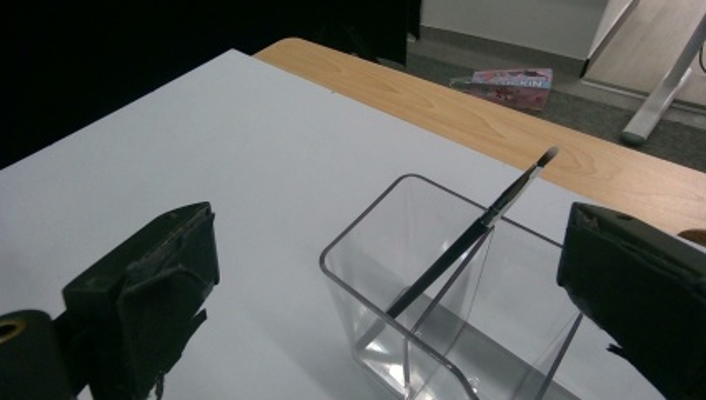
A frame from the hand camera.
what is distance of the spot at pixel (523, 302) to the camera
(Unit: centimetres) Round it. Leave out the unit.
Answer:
17
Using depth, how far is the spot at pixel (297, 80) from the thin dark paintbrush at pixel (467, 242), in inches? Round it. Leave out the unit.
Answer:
13
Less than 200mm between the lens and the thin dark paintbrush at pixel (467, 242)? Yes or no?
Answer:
yes
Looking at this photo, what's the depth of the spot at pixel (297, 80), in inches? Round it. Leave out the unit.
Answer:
17
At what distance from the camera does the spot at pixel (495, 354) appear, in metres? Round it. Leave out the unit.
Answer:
0.20
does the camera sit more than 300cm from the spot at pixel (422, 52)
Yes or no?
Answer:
no
